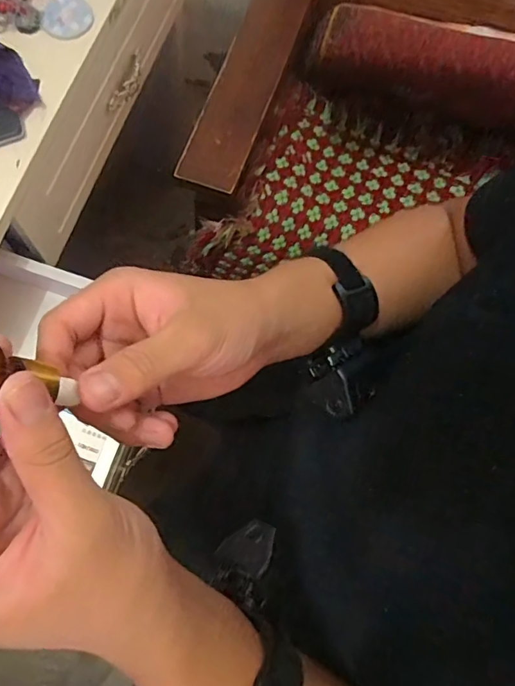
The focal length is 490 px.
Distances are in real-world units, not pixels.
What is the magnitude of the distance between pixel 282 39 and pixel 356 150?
0.23 meters

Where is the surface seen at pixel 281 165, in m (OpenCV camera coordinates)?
(0.037, -0.324, 0.904)

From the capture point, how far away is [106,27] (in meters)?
0.63

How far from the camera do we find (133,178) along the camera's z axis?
1249 millimetres

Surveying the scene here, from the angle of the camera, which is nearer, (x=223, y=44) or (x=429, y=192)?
(x=429, y=192)

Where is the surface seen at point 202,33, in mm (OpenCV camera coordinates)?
(-140, -749, 1170)

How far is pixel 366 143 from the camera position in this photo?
3.077 feet

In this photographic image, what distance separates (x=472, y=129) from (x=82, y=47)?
0.69m

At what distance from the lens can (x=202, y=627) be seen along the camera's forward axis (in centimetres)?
21.8

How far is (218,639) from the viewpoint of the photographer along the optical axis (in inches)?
8.84

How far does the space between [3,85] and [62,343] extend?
1.558ft

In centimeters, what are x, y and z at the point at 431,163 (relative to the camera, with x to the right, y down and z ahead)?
(31.0, -33.3, 95.1)

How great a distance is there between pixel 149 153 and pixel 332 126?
548 mm

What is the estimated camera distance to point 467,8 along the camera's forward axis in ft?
3.19

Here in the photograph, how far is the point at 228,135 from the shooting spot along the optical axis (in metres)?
0.80

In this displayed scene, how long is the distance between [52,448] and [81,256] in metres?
1.14

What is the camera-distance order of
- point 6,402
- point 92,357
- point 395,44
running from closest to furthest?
point 6,402 → point 92,357 → point 395,44

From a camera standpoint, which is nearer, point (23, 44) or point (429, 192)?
point (23, 44)

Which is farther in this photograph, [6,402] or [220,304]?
[220,304]

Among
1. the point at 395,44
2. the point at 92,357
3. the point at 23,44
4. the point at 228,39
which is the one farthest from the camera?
the point at 228,39

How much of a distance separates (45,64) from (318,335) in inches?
19.56

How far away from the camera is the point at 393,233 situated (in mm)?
390

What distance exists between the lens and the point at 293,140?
91.6cm
